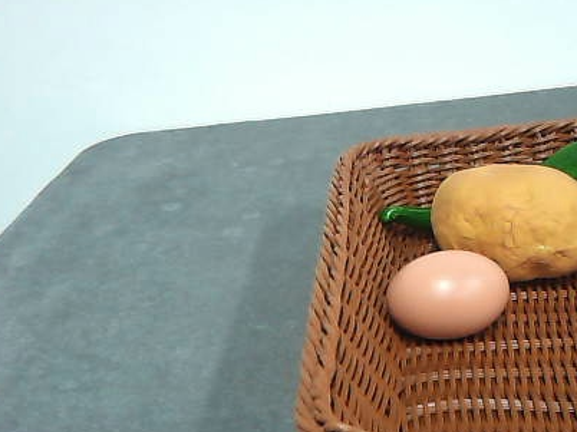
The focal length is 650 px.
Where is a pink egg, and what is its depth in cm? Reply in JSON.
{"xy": [449, 293], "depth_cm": 30.4}
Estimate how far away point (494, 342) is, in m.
0.324
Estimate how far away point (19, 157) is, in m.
0.714
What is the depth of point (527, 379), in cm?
30.0
